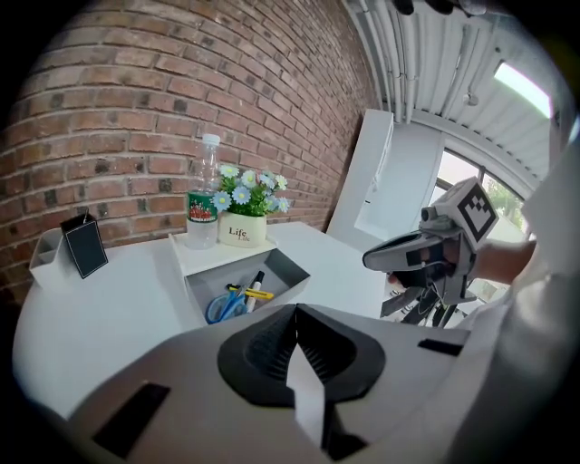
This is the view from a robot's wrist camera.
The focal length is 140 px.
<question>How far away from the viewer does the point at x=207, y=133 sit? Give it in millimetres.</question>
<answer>approx. 330 mm</answer>
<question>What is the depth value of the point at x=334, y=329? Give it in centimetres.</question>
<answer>approx. 6.4 cm</answer>
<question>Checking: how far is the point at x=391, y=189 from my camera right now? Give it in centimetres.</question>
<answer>approx. 183.5 cm</answer>
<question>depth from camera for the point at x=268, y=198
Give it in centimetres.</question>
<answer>approx. 30.4 cm</answer>
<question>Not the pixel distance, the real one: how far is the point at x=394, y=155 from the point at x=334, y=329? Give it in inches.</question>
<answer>approx. 104.7 in</answer>
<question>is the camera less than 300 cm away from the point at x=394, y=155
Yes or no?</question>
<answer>yes</answer>
